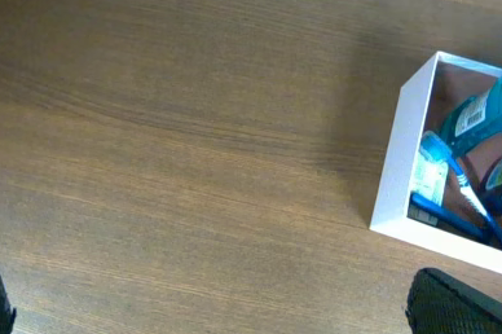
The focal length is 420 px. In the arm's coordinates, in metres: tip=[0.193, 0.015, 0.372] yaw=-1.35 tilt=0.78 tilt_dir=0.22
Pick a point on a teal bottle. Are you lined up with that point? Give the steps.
Teal bottle: pixel (493, 111)
Where the gripper would land if lowered vertically: (213, 287)
Gap right in the picture ≈ 0.272 m
Gap up in the picture ≈ 0.165 m
Picture right, in the arm's axes = (cos(yaw), sin(yaw)) = (cos(-1.35), sin(-1.35)) = (0.219, -0.976)
Picture up, in the arm's axes = (-sin(yaw), cos(yaw)) = (0.976, 0.219)
Move = gap right · picture right + gap up · picture up = 0.272 · (0.219, -0.976) + 0.165 · (0.976, 0.219) = (0.221, -0.229) m
New position = tip + move = (0.193, 0.015) + (0.221, -0.229) = (0.414, -0.214) m
Distance to move = √(0.221² + (-0.229)²) = 0.318 m
Lined up (within 0.02 m)? 0.318 ≥ 0.02, so no
